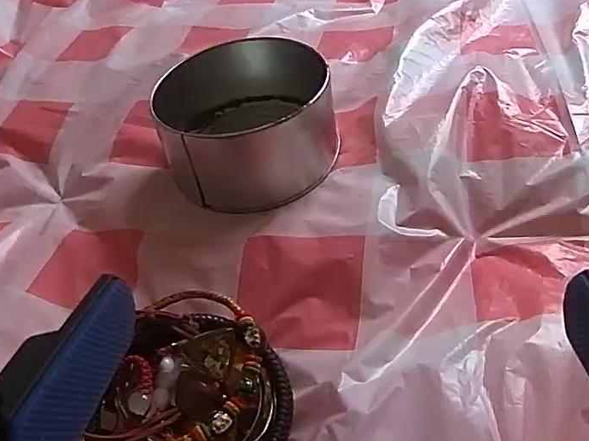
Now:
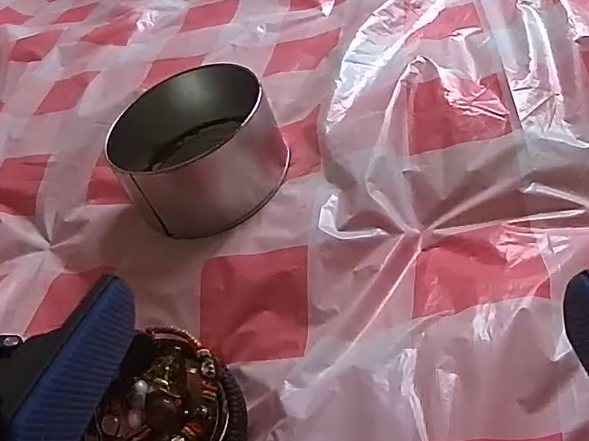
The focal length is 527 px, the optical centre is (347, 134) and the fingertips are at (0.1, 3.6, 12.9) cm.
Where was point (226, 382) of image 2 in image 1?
[274, 369]
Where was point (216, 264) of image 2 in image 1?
[261, 243]
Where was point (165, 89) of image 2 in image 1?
[218, 55]
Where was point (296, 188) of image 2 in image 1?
[349, 176]
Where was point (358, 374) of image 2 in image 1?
[425, 372]
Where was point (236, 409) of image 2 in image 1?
[284, 397]
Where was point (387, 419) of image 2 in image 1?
[460, 419]
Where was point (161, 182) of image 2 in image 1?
[210, 148]
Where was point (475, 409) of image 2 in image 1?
[548, 415]
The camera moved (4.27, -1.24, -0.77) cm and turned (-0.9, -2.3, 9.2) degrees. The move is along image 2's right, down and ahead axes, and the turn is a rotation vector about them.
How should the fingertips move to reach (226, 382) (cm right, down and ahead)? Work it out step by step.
Same point in image 1: (274, 369)
Lens distortion: too large to triangulate
Depth by eye ≈ 18.5 cm
Right of the camera ≈ -4.7 cm
Down from the camera ≈ 9.7 cm
From the fingertips = (right, down, depth) − fingertips = (-4.7, 9.7, 18.5) − (0.1, 3.6, 12.9) = (-4.8, 6.1, 5.6) cm
Between the fingers? no
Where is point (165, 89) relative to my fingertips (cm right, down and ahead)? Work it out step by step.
Same point in image 1: (218, 55)
Lens distortion: too large to triangulate
Depth by eye ≈ 32.1 cm
Right of the camera ≈ -11.6 cm
Down from the camera ≈ -2.8 cm
From the fingertips = (right, down, depth) − fingertips = (-11.6, -2.8, 32.1) − (0.1, 3.6, 12.9) = (-11.7, -6.4, 19.2) cm
Between the fingers? no
